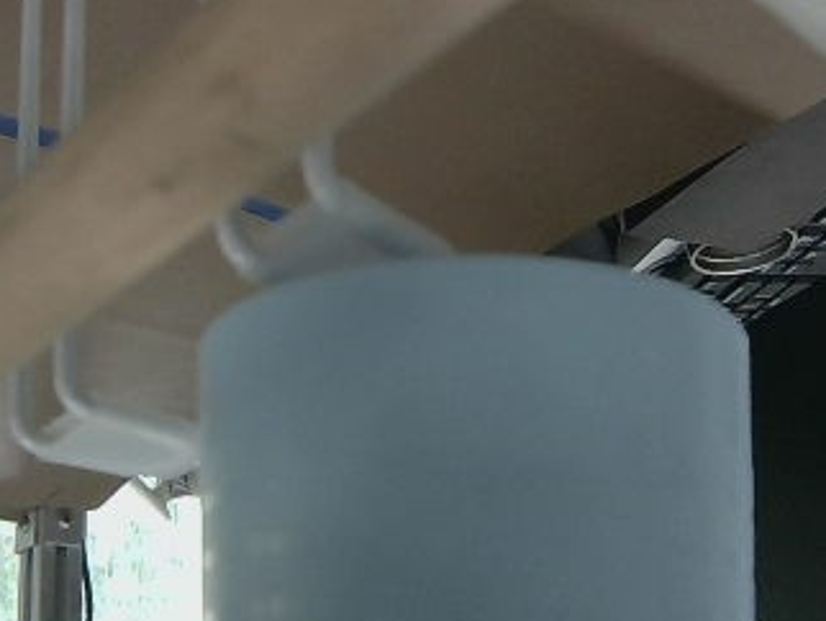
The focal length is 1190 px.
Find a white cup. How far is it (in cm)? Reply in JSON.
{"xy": [475, 478], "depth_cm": 11.1}
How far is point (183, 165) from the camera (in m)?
0.086
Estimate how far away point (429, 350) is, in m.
0.114
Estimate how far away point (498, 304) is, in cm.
11.5
